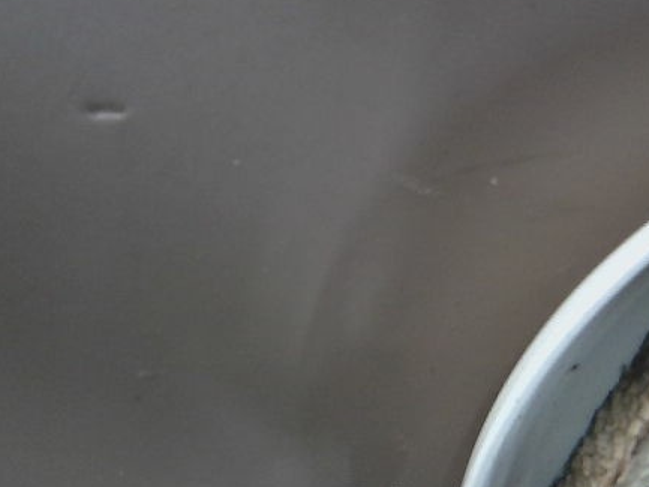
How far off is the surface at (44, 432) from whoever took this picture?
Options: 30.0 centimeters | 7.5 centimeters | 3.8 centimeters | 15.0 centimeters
15.0 centimeters
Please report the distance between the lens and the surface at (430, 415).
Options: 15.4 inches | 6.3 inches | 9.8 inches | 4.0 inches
6.3 inches
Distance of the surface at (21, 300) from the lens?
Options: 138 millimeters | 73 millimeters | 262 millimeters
138 millimeters
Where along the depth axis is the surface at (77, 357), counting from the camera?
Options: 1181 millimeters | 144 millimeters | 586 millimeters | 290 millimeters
144 millimeters
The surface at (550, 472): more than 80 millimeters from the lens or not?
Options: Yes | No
Yes
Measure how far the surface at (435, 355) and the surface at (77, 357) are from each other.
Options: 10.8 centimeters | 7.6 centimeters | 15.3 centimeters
7.6 centimeters
